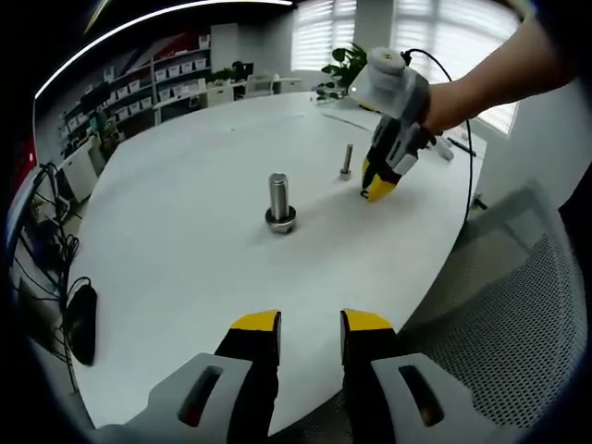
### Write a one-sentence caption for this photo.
A hand holds a gripper with yellow tips over a white table where two metal bolts stand upright.

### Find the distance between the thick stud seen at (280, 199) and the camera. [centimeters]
20.1 centimetres

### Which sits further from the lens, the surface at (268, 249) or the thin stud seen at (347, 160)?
The thin stud seen at (347, 160)

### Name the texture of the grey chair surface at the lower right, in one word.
Mesh

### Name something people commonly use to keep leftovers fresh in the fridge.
A lidded container

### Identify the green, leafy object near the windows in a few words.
A potted plant

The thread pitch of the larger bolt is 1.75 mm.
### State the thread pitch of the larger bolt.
The larger bolt has a thread pitch of 1.75 mm.

